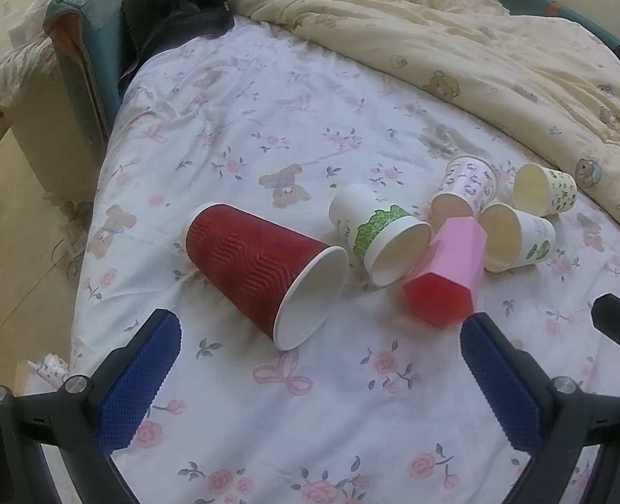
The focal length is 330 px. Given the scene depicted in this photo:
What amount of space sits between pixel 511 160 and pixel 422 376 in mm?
350

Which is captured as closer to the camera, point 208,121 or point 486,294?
point 486,294

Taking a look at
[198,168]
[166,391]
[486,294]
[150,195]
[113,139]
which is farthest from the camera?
[113,139]

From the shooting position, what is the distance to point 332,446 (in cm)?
21.7

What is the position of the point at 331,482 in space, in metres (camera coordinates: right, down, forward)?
(0.014, 0.168, 0.197)

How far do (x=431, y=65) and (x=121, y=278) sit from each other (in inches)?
21.95

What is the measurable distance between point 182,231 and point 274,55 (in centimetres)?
46.8

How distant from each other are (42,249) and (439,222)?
1127 millimetres

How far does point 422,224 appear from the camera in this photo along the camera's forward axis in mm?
269

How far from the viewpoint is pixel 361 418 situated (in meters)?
0.233

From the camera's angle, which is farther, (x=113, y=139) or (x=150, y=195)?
(x=113, y=139)

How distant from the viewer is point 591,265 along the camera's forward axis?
314 millimetres

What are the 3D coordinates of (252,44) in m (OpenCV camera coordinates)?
(-0.128, -0.438, 0.601)

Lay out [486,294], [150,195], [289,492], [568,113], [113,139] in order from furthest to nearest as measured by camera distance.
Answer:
[568,113] → [113,139] → [150,195] → [486,294] → [289,492]

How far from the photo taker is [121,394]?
0.072 meters

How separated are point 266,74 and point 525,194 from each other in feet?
1.479

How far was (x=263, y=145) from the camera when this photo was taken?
409 millimetres

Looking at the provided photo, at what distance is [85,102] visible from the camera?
1.293 feet

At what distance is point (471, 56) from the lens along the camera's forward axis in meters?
0.482

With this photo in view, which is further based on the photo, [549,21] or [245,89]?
[549,21]

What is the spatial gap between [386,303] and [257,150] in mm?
245

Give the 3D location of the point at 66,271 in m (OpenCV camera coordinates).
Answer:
(-0.726, 0.077, 0.796)

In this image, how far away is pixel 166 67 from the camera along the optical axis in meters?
0.492
